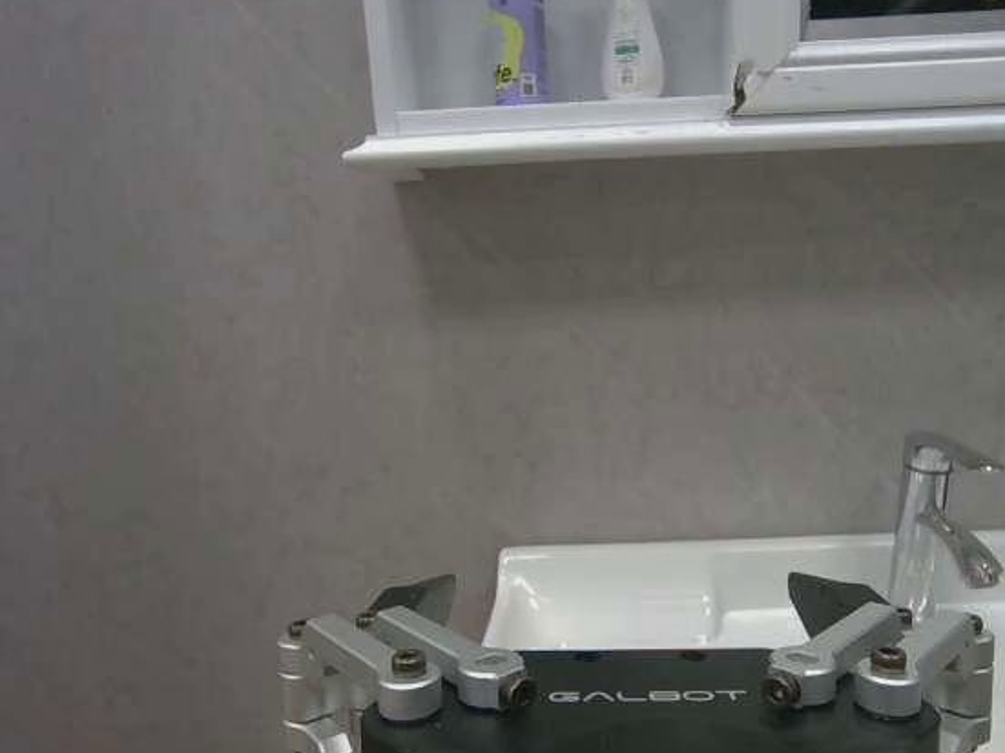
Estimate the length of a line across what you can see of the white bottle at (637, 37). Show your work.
True size ≈ 3.7 cm
Opposite edges: (608, 37), (657, 37)
Size in the image = 657 - 608 = 49 px
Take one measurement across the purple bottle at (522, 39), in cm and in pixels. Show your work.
True size ≈ 3.9 cm
Opposite edges: (496, 41), (545, 38)
Size in the image = √((545 - 496)² + (41 - 38)²) = 49 px
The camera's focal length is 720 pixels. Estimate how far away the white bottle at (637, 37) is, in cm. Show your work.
Distance = focal length · true size / size in the image = 720 · 3.7 / 49 = 54.4 cm
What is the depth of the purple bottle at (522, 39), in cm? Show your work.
Distance = focal length · true size / size in the image = 720 · 3.9 / 49 = 57.3 cm
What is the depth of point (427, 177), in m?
0.632
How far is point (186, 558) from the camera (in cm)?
74.7
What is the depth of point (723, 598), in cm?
69.7
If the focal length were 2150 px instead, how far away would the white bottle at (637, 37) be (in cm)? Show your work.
Distance = focal length · true size / size in the image = 2150 · 3.7 / 49 = 162.3 cm
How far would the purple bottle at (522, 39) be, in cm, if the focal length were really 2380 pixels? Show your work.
Distance = focal length · true size / size in the image = 2380 · 3.9 / 49 = 189.4 cm
